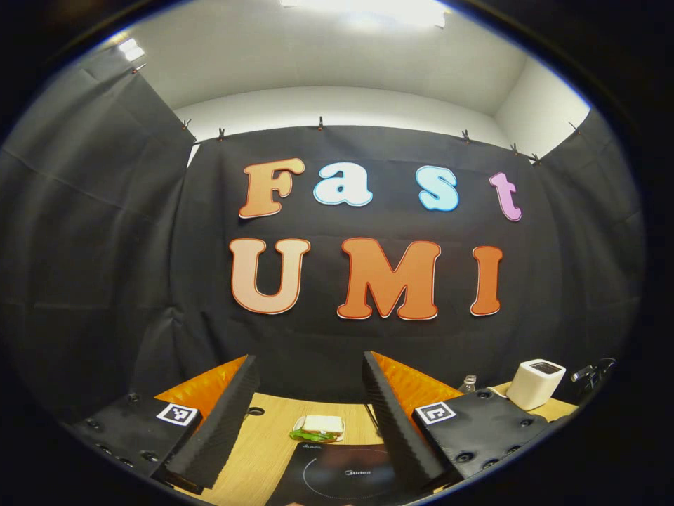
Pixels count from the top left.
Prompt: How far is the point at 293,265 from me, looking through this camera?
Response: Approximately 0.745 meters

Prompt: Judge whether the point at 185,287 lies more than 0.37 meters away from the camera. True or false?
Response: True

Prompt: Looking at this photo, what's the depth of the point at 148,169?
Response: Approximately 0.600 meters

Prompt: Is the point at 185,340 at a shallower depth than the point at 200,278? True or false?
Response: True

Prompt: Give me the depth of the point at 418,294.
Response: Approximately 0.716 meters

